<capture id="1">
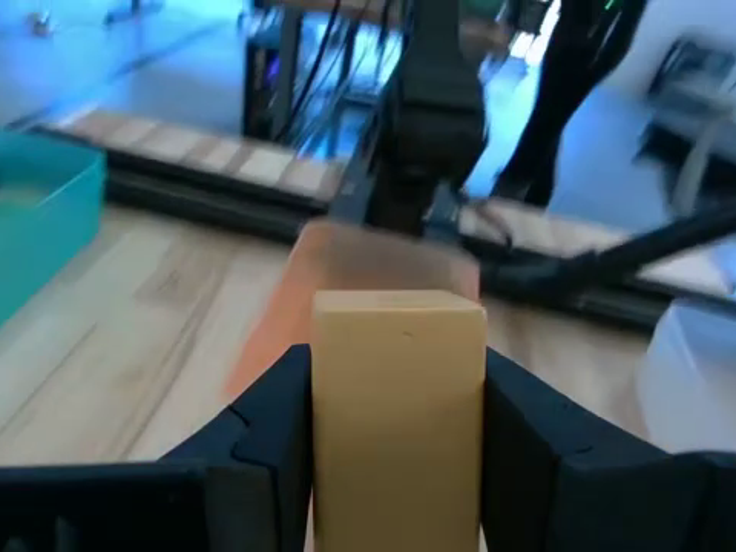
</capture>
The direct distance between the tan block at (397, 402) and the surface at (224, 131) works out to 257.2 cm.
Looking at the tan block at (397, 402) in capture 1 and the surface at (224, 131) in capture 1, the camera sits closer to the tan block at (397, 402) in capture 1.
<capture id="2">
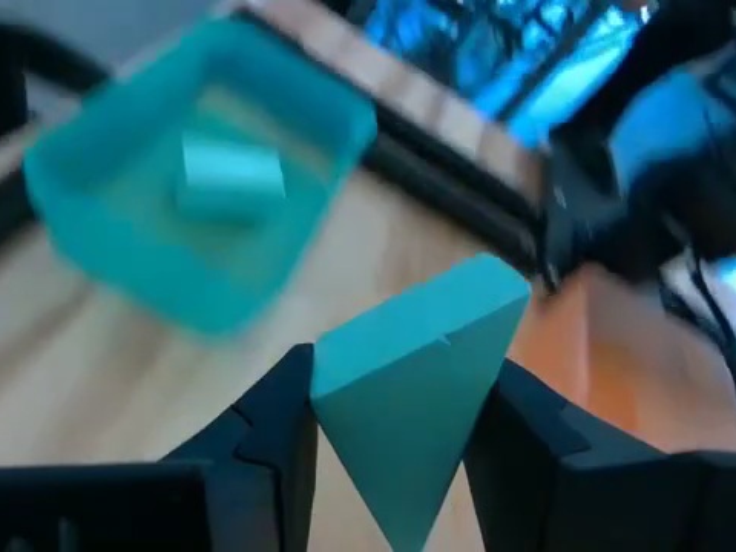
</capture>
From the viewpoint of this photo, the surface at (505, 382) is 8.4 cm away.
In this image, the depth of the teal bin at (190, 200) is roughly 28.5 cm.
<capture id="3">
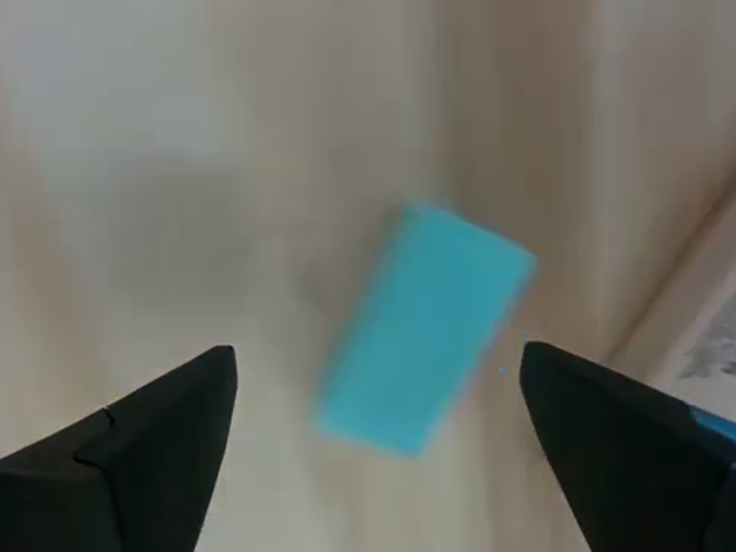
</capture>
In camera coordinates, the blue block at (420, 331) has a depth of 12.5 cm.
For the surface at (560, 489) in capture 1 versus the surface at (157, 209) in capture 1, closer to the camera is the surface at (560, 489) in capture 1.
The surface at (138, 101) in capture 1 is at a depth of 252.0 cm.
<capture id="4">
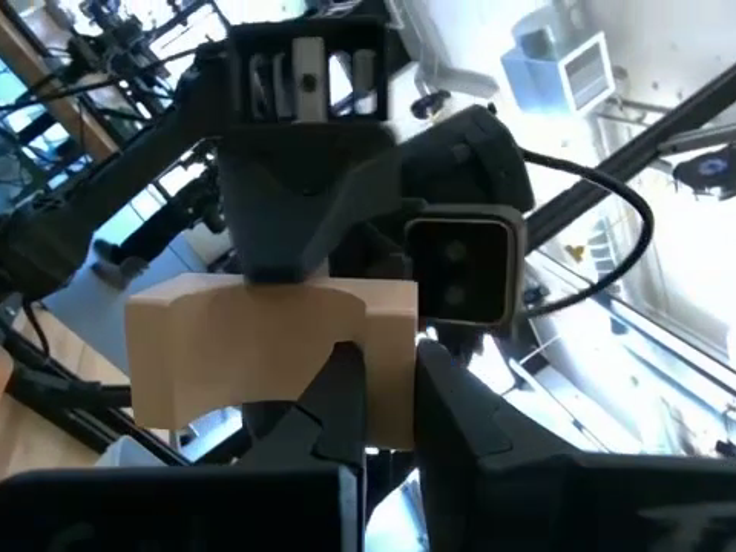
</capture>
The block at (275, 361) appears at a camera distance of 12.4 cm.
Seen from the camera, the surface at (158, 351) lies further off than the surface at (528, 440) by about 5.0 cm.
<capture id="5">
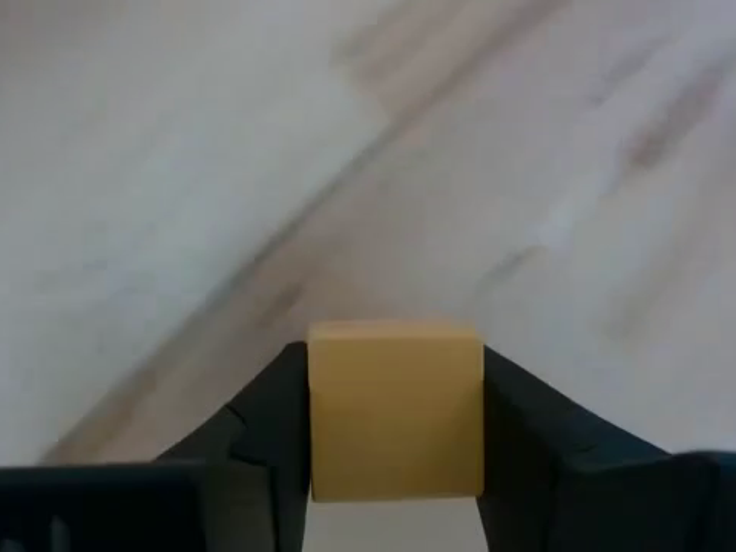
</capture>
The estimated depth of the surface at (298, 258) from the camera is 12.0 cm.
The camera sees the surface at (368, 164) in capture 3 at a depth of 12.5 cm.
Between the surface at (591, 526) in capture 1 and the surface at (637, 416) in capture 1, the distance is 36.5 cm.
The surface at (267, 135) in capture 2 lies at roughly 36.2 cm from the camera.
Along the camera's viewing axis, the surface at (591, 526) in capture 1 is 5.7 cm out.
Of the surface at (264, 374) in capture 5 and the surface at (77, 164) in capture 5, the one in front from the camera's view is the surface at (264, 374) in capture 5.
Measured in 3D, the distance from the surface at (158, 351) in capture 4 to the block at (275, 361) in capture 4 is 2.8 cm.
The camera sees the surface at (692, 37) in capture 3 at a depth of 12.6 cm.
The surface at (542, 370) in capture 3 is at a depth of 10.0 cm.
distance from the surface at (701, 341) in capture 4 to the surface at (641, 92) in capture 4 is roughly 180.7 cm
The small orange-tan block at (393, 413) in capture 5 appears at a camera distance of 8.3 cm.
